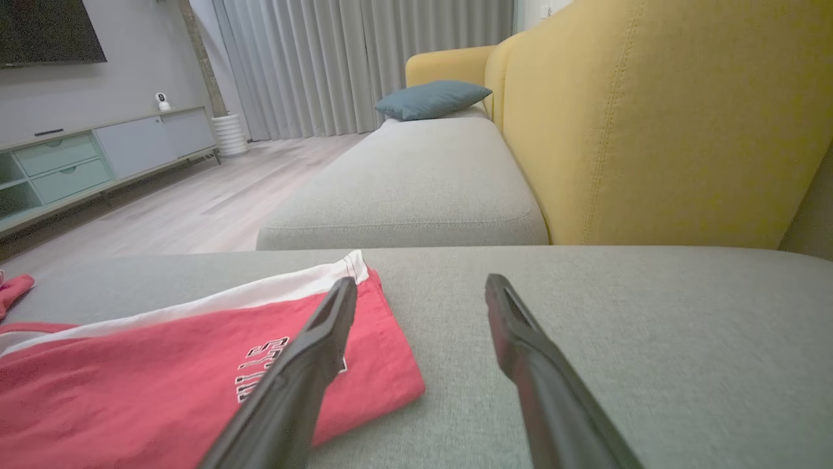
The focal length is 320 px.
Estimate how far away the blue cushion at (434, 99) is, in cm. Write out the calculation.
Actual size ≈ 55.4 cm
Endpoints: (380, 112), (486, 88)
Size in pixels = √((486 - 380)² + (112 - 88)²) = 109 px
Distance from the camera = focal length · actual size / size in pixels = 320 · 55.4 / 109 = 162.6 cm
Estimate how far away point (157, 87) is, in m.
2.570
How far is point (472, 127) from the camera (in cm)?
117.9
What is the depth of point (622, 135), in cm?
39.8
